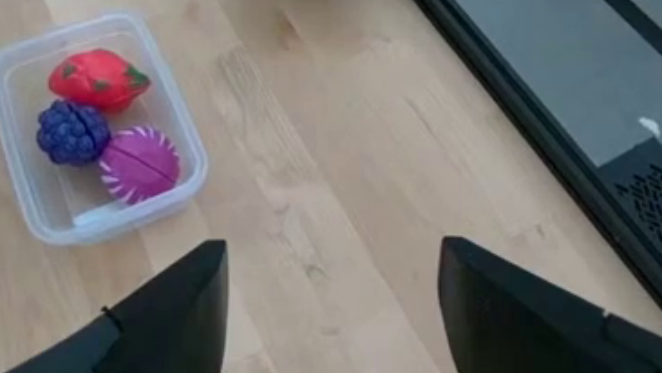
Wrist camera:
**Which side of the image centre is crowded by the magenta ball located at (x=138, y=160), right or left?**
left

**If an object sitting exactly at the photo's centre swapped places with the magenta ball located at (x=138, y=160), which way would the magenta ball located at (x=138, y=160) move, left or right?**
right

